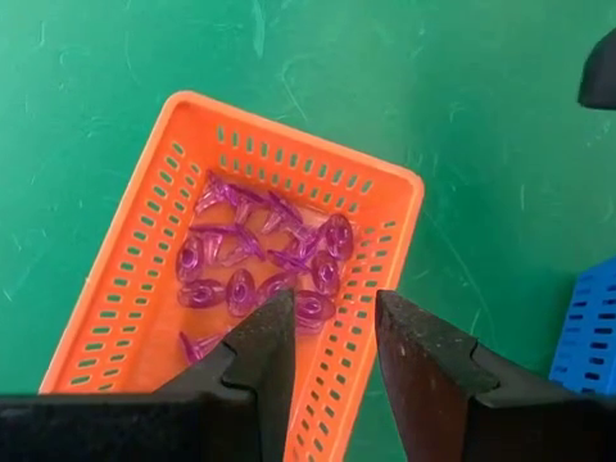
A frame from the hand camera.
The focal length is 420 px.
[request] you're the gripper. is the orange tray at x=119, y=354 less than 5.5 centimeters from your fingertips? (yes/no)
[reply] No.
